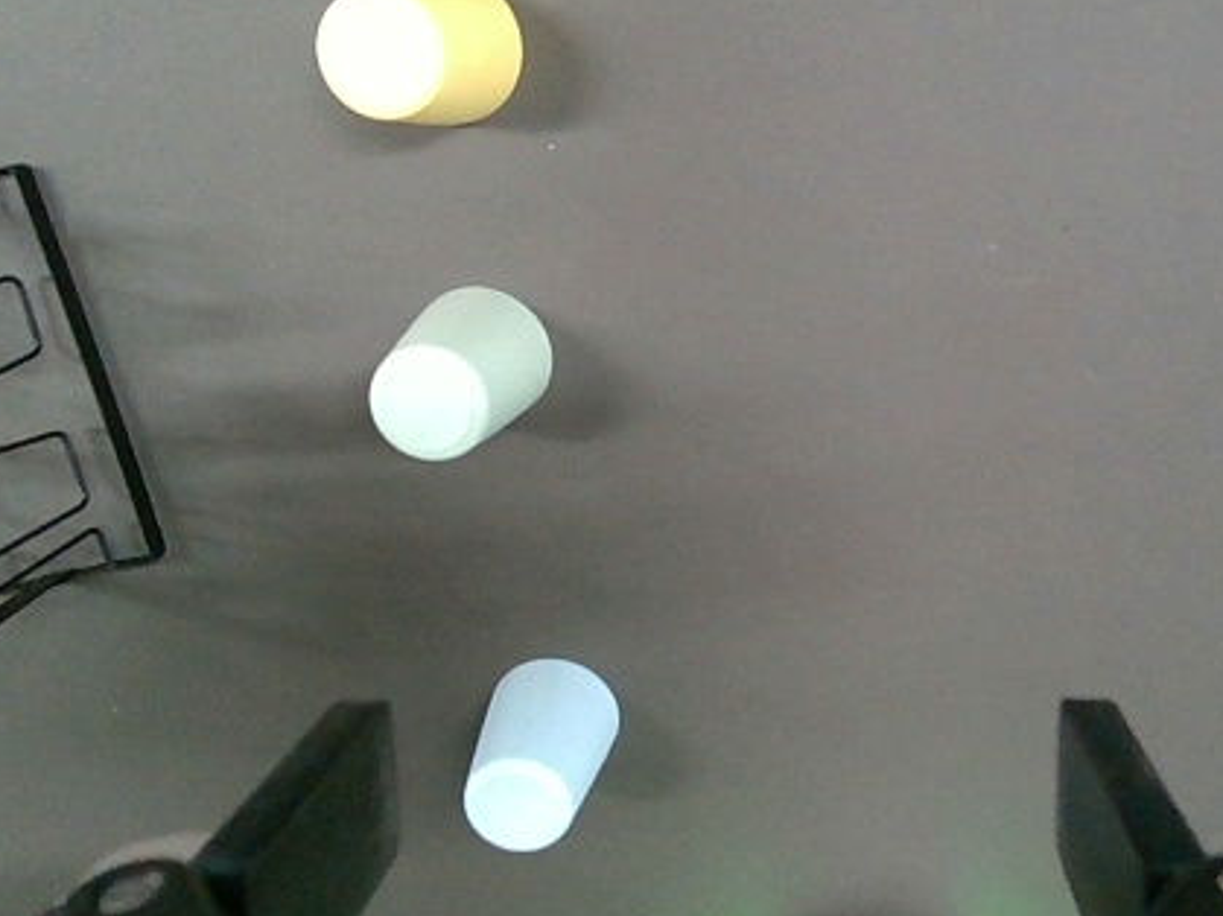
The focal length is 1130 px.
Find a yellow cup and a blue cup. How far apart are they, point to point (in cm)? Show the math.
Yellow cup: pixel (421, 48), depth ≈ 47.8 cm
Blue cup: pixel (544, 757), depth ≈ 58.2 cm
Offset in the image plane ≈ 34.1 cm
Depth offset = 58.2 − 47.8 = 10.4 cm
Total distance = √(offset in the image plane² + depth offset²) = √(34.1² + 10.4²) = 35.7 cm
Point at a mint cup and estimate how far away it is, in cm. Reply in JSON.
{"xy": [459, 374], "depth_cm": 51.5}
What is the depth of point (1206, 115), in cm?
55.8
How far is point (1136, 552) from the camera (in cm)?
62.3
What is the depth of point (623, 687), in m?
0.66
